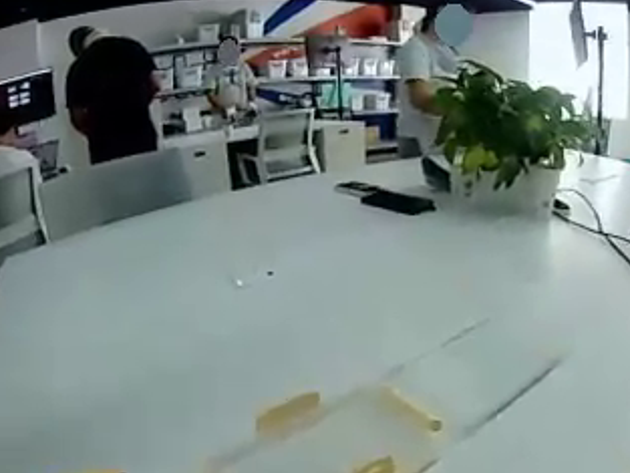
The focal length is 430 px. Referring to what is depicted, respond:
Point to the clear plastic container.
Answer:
(369, 437)

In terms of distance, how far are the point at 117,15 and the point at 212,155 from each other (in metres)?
3.811

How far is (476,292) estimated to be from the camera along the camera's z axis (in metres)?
0.542

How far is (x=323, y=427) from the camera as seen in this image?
0.338 m

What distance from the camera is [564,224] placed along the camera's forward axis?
2.574ft

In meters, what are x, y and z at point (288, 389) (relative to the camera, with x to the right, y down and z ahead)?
(-0.028, 0.146, 0.393)

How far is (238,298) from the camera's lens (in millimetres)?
581

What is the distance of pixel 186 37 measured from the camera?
5595 millimetres

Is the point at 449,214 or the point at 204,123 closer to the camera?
the point at 449,214

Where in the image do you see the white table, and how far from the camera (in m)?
(204, 312), 0.552 m

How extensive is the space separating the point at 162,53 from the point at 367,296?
592.9cm

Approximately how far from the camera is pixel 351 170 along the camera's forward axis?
1.379 meters

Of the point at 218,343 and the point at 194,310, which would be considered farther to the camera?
the point at 194,310

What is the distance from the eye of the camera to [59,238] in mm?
1010

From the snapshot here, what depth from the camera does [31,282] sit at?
72.6cm

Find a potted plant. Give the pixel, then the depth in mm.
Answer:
[514, 141], 801 mm

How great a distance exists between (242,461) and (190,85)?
19.624ft

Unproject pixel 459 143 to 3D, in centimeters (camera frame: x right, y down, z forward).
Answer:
(31.5, -21.2, 89.6)

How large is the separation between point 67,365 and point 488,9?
736.0cm

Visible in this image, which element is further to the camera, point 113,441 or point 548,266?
point 548,266
